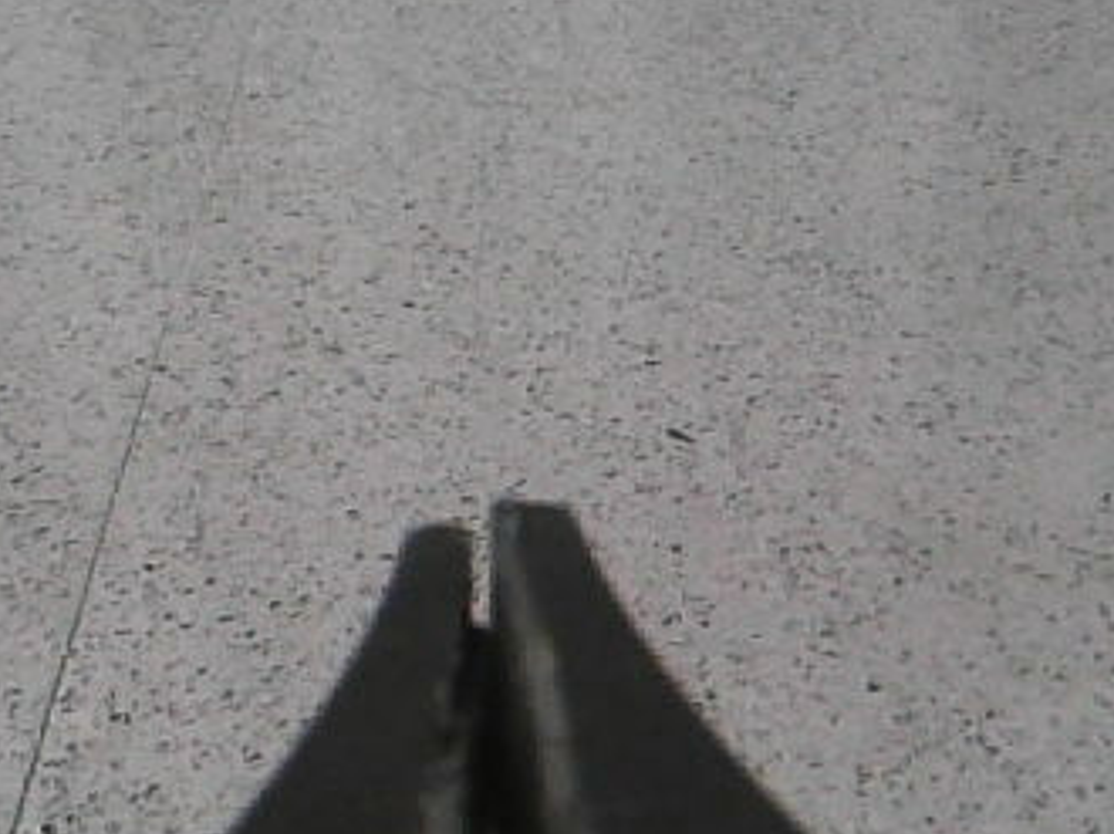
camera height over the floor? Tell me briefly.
The camera is at 25.8 centimetres.

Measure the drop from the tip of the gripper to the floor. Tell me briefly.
I'd estimate 16.6 centimetres.

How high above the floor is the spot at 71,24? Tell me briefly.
Its height is 0.0 centimetres.

